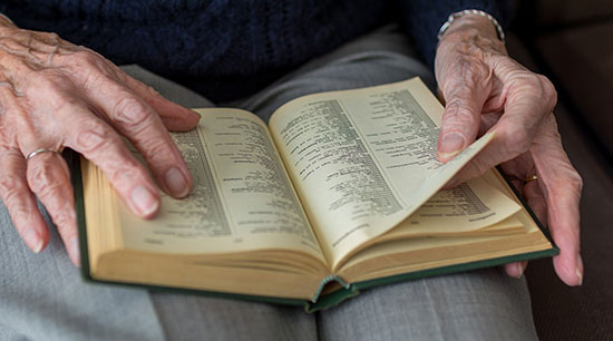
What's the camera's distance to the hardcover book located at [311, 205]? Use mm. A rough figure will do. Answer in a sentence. The camera is separated from the hardcover book located at [311, 205] by 440 mm.
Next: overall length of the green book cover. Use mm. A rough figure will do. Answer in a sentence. The longest visible dimension of the green book cover is 234 mm.
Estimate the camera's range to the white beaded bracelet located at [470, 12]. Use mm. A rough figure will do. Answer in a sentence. The white beaded bracelet located at [470, 12] is at a depth of 573 mm.
